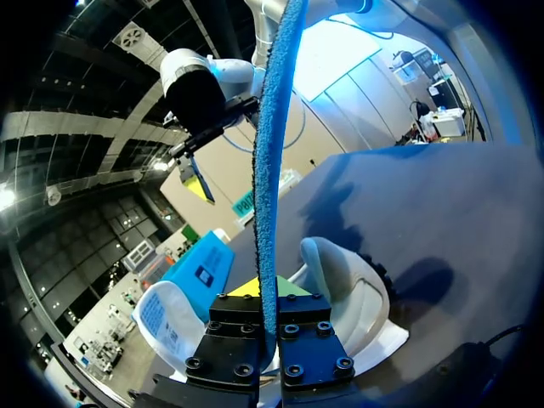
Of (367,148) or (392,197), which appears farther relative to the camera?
(367,148)

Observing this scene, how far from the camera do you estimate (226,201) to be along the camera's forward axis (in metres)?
2.352

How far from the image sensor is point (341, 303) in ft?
0.295

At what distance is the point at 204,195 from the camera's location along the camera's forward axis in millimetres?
182

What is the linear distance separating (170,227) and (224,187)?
6671 mm

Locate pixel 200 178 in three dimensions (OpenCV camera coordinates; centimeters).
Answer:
(-8.1, -3.5, 19.5)

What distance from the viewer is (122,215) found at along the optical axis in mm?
6059

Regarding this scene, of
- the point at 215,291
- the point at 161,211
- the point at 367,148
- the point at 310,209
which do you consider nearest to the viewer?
the point at 215,291

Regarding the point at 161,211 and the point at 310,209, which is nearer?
the point at 310,209

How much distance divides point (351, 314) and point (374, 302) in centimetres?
1.9

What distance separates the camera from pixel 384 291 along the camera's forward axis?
0.098 m

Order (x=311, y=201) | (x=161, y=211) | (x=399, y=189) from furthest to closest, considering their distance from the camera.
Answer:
(x=161, y=211)
(x=311, y=201)
(x=399, y=189)

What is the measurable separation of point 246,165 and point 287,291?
2.184m

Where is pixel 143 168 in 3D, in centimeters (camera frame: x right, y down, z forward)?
(-620.4, -192.8, 702.1)

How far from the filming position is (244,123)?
2034mm

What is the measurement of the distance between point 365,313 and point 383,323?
0.029 metres

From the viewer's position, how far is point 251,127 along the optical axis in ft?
6.678

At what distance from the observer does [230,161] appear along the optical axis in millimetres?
2201

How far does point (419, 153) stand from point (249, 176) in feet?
6.689

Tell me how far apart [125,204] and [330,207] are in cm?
902.6

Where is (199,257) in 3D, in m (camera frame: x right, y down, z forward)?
(-0.212, 0.145, 0.492)

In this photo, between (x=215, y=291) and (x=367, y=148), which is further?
(x=367, y=148)

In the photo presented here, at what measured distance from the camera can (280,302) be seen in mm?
81
